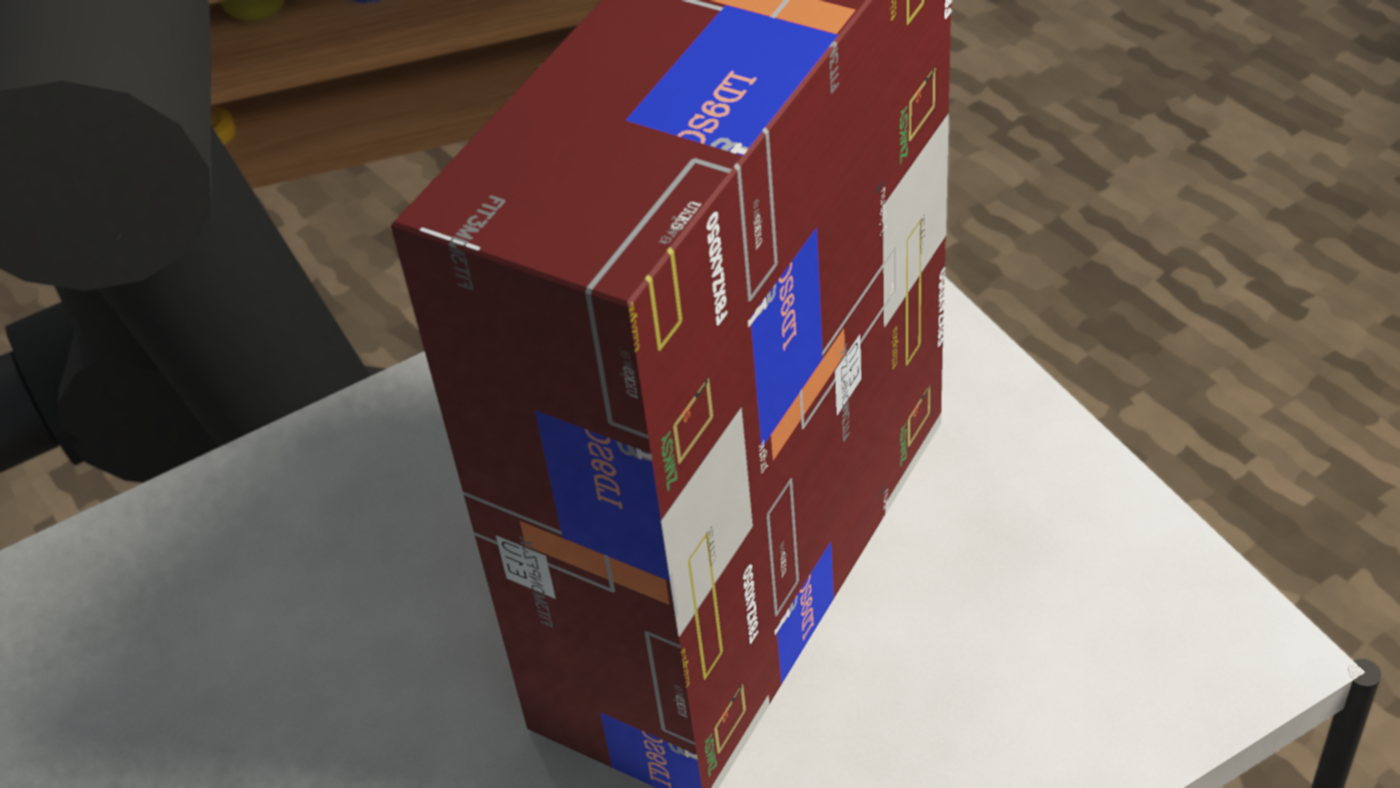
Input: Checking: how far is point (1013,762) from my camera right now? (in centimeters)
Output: 52 cm.
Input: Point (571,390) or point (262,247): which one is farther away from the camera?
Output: Point (262,247).
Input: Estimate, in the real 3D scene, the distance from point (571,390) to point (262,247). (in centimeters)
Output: 45 cm.
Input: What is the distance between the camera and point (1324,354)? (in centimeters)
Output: 195 cm.
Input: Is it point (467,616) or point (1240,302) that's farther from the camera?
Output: Point (1240,302).
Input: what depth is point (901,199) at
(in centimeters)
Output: 50 cm.
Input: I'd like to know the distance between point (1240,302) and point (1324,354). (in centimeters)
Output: 11 cm.
